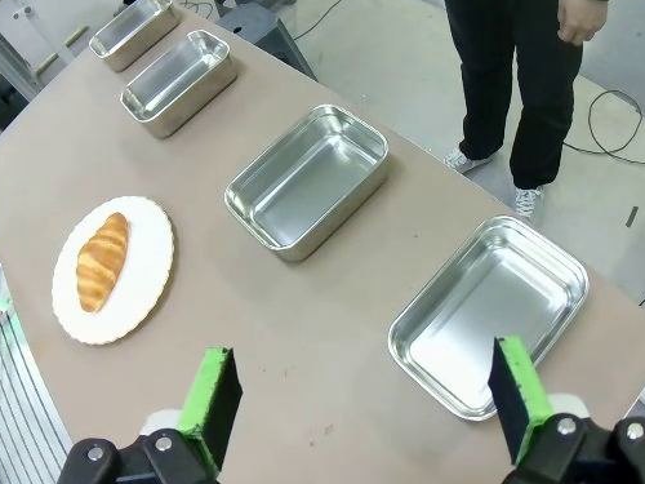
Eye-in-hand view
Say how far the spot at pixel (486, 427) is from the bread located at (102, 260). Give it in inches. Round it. About 20 inches.
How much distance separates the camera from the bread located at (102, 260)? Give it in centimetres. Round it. About 58 centimetres.
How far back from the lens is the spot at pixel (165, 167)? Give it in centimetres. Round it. About 67 centimetres.
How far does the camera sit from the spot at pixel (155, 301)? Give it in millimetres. About 556 millimetres.
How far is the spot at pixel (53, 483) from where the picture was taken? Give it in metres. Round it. About 0.64 metres.
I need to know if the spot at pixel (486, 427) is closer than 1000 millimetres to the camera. Yes.
